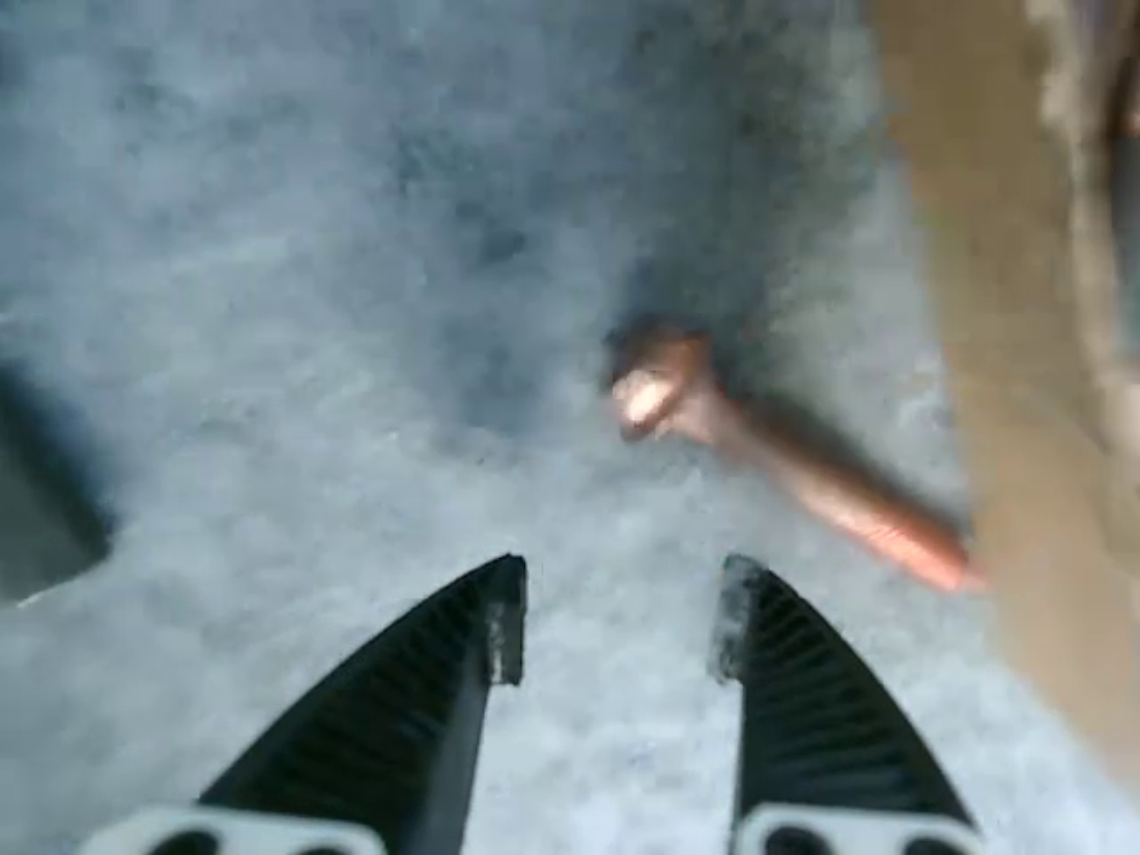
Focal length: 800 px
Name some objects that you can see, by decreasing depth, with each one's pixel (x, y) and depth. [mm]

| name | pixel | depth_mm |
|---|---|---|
| copper bolt | [663, 382] | 119 |
| brown cardboard box | [1000, 109] | 90 |

